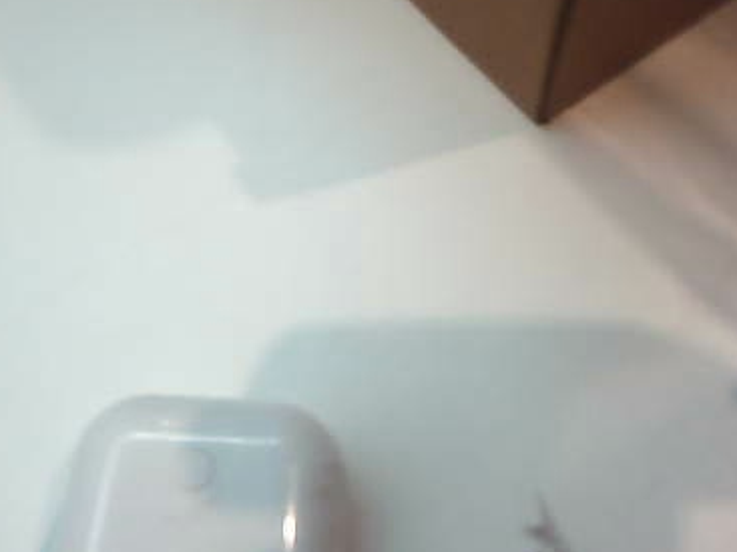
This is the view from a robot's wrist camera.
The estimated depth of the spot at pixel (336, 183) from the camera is 17.5 cm.
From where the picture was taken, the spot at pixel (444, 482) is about 15.2 cm away.
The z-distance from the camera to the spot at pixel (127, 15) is 19.3 cm.
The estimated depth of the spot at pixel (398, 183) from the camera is 17.4 cm.
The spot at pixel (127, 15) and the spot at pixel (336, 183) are 6.4 cm apart.
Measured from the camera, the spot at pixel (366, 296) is 16.5 cm away.
